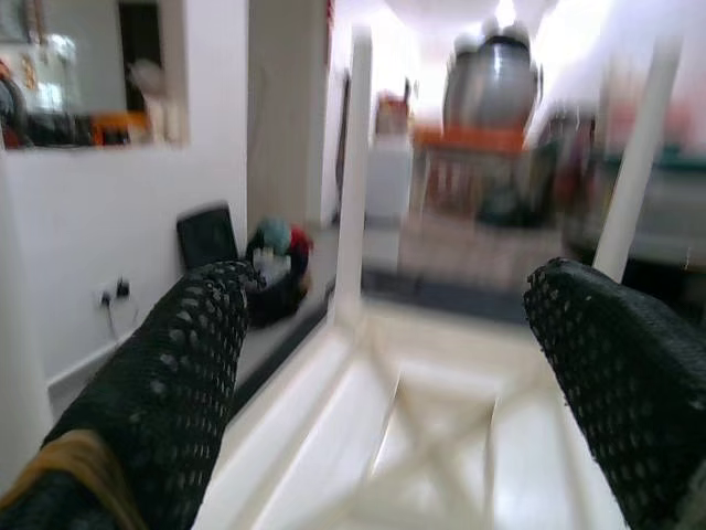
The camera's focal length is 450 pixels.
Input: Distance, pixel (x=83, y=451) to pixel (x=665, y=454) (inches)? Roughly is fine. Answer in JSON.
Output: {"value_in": 3}
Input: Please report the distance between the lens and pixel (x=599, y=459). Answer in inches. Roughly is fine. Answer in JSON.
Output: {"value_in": 3}
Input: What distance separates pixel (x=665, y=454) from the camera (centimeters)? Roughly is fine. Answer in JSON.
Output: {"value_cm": 6}
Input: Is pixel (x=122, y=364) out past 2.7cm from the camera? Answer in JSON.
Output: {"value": true}
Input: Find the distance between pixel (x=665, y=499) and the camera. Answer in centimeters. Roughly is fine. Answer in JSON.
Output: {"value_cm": 6}
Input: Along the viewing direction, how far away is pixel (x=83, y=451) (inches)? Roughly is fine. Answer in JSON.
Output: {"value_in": 3}
